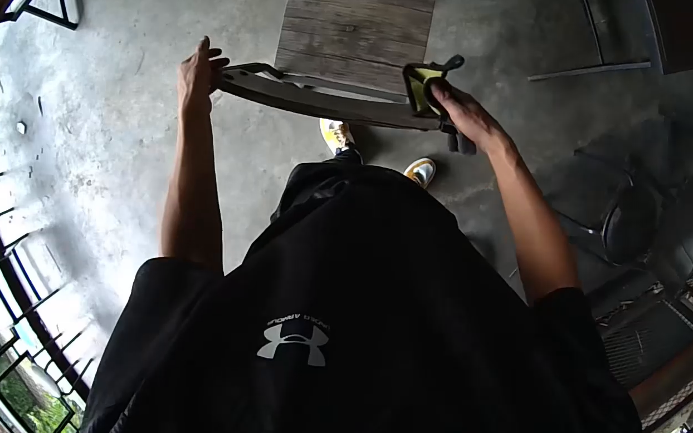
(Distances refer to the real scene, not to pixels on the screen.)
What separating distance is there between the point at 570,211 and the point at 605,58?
0.701 meters

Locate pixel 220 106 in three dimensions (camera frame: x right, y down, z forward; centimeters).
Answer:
(-51.8, -44.3, 129.4)

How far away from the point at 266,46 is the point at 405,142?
682mm

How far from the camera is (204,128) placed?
1.333 feet

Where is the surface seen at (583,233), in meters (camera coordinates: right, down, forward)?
(0.864, 0.080, 1.039)

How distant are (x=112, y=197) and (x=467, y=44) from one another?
179.5 cm

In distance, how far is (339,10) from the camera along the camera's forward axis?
0.772m

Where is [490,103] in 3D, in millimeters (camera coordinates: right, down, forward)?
(574, -441, 1231)

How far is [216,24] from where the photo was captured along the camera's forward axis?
3.905ft

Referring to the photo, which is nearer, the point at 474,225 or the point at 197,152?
the point at 197,152

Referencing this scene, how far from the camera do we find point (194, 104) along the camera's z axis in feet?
1.294

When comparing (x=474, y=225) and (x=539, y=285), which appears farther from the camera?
(x=474, y=225)

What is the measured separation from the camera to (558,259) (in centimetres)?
35.9

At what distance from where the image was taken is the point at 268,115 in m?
1.305

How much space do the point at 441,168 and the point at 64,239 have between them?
2.167m

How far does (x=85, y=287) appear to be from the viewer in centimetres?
169.3

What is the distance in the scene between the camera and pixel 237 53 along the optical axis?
4.057 ft

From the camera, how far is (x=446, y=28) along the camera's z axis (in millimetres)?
1150

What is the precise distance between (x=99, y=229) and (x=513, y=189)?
1962mm

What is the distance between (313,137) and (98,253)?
144.4 centimetres
